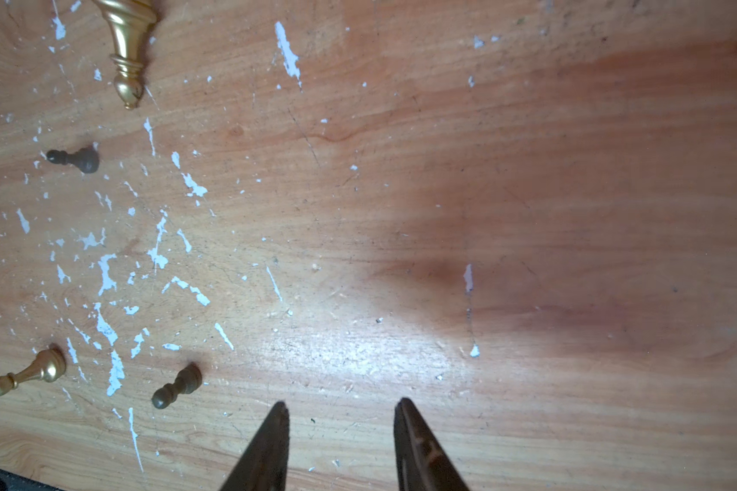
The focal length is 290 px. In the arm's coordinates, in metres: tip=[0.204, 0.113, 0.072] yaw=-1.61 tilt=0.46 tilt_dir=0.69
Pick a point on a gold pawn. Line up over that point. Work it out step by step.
Gold pawn: pixel (128, 31)
Going straight down, the gripper lands at: (382, 339)
Offset right in the image: about -0.142 m
Offset up in the image: about 0.154 m
Image right, in the arm's axes = (cos(yaw), sin(yaw)) = (cos(-1.61), sin(-1.61)) = (-0.039, -0.999)
Image up, in the arm's axes = (-sin(yaw), cos(yaw)) = (0.999, -0.039)
Move = offset right * image right + offset up * image up = -0.142 * (-0.039, -0.999) + 0.154 * (0.999, -0.039) = (0.159, 0.136) m
Goal = tip + move = (0.204, 0.113) + (0.159, 0.136) = (0.363, 0.249) m
Length of the move = sqrt(0.159^2 + 0.136^2) = 0.209 m
Lined up before moving (within 0.02 m)? 0.209 >= 0.02, so no
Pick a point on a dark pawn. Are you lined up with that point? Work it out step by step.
Dark pawn: pixel (188, 380)
Going straight down, the gripper lands at: (382, 339)
Offset right in the image: about -0.125 m
Offset up in the image: about -0.040 m
Image right, in the arm's axes = (cos(yaw), sin(yaw)) = (cos(-1.61), sin(-1.61)) = (-0.039, -0.999)
Image up, in the arm's axes = (-sin(yaw), cos(yaw)) = (0.999, -0.039)
Move = offset right * image right + offset up * image up = -0.125 * (-0.039, -0.999) + (-0.040) * (0.999, -0.039) = (-0.035, 0.126) m
Goal = tip + move = (0.204, 0.113) + (-0.035, 0.126) = (0.169, 0.239) m
Length of the move = sqrt((-0.035)^2 + 0.126^2) = 0.131 m
Lined up (within 0.02 m)? 0.131 >= 0.02, so no
